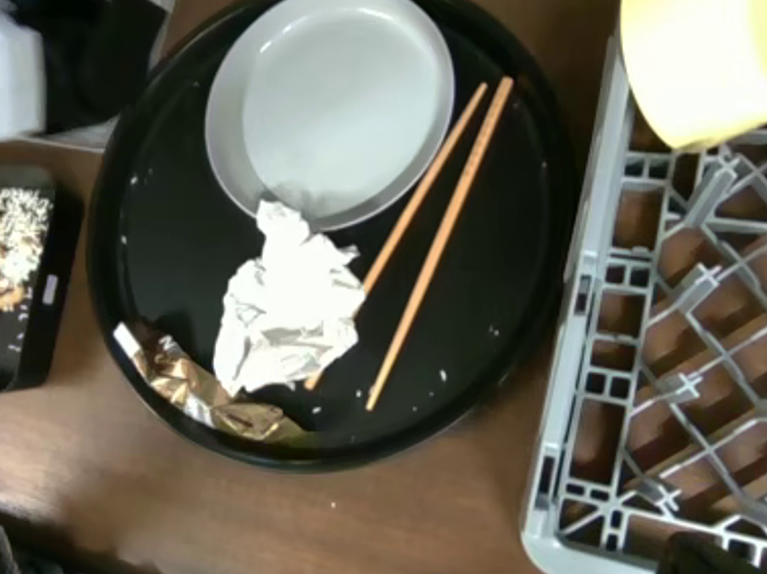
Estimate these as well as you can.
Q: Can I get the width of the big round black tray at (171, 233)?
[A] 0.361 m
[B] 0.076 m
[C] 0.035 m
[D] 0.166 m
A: A
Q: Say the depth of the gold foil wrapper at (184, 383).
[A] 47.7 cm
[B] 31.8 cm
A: A
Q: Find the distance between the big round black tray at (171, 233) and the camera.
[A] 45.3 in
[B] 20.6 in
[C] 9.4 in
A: B
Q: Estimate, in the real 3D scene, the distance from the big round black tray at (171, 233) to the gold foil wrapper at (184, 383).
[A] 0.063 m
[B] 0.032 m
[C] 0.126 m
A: C
